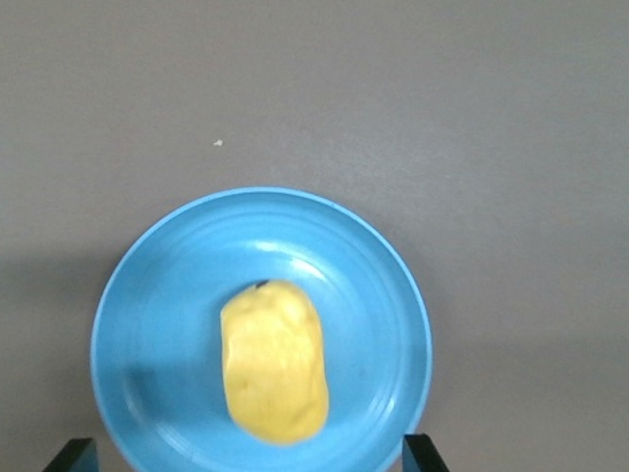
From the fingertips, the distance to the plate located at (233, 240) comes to 16 centimetres.
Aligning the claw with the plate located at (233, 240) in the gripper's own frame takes 2 centimetres left and 5 centimetres up.
